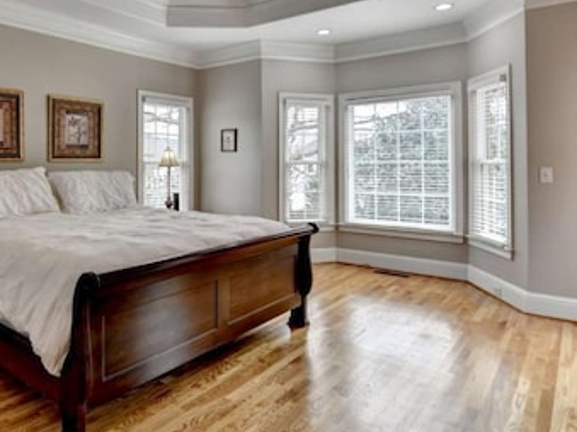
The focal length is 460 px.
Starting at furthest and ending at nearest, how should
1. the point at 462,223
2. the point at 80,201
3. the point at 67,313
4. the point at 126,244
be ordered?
the point at 462,223, the point at 80,201, the point at 126,244, the point at 67,313

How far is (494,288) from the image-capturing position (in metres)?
4.82

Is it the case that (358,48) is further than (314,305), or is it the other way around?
(358,48)

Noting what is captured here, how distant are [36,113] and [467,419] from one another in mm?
4108

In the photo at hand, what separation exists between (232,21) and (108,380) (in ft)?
12.6

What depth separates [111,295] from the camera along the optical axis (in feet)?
7.19

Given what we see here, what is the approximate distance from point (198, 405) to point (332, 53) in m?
4.51

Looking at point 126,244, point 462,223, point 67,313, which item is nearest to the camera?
point 67,313

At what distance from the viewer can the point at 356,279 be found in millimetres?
5240

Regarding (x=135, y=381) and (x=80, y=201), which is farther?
(x=80, y=201)

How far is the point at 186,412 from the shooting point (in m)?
2.51

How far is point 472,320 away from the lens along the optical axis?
411 cm

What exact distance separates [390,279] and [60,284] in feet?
12.5

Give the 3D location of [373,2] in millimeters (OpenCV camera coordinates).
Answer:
(754, -1970, 4231)

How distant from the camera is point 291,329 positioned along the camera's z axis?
3753mm

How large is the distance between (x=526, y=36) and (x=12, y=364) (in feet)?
14.8

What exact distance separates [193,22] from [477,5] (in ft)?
9.11

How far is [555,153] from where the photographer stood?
4.14 m

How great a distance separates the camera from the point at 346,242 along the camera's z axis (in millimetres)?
6008

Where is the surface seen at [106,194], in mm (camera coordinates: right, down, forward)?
(-1775, -207, 4276)

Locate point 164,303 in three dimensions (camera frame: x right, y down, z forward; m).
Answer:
(-0.69, 0.47, 2.53)

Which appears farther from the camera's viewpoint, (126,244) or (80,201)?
(80,201)

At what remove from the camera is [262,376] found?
296 cm
